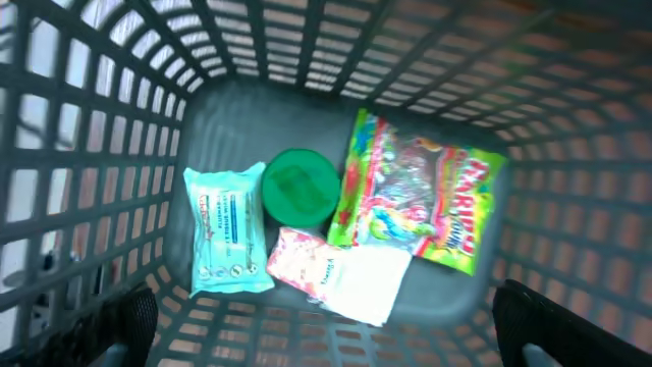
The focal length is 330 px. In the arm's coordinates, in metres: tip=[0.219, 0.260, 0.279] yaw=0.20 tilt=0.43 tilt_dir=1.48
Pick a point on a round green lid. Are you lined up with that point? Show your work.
Round green lid: pixel (301, 189)
Spot straight below the gripper: (297, 214)
Gap right in the picture ≈ 0.003 m
Gap up in the picture ≈ 0.021 m
Picture right, in the arm's axes = (cos(yaw), sin(yaw)) = (cos(0.20), sin(0.20)) = (0.980, 0.199)
Picture up, in the arm's axes = (-sin(yaw), cos(yaw)) = (-0.199, 0.980)
Move = gap right × picture right + gap up × picture up = 0.003 × (0.980, 0.199) + 0.021 × (-0.199, 0.980) = (-0.001, 0.021) m
New position = tip + move = (0.219, 0.260) + (-0.001, 0.021) = (0.218, 0.281) m
Distance to move = √((-0.001)² + 0.021²) = 0.021 m
Lined up (within 0.02 m)? 0.021 ≥ 0.02, so no
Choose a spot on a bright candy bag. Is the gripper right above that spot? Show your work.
Bright candy bag: pixel (423, 194)
Spot straight below the gripper: (297, 214)
Gap right in the picture ≈ 0.127 m
Gap up in the picture ≈ 0.014 m
Picture right, in the arm's axes = (cos(yaw), sin(yaw)) = (cos(0.20), sin(0.20)) = (0.980, 0.199)
Picture up, in the arm's axes = (-sin(yaw), cos(yaw)) = (-0.199, 0.980)
Move = gap right × picture right + gap up × picture up = 0.127 × (0.980, 0.199) + 0.014 × (-0.199, 0.980) = (0.122, 0.039) m
New position = tip + move = (0.219, 0.260) + (0.122, 0.039) = (0.341, 0.299) m
Distance to move = √(0.122² + 0.039²) = 0.128 m
Lined up (within 0.02 m)? 0.128 ≥ 0.02, so no
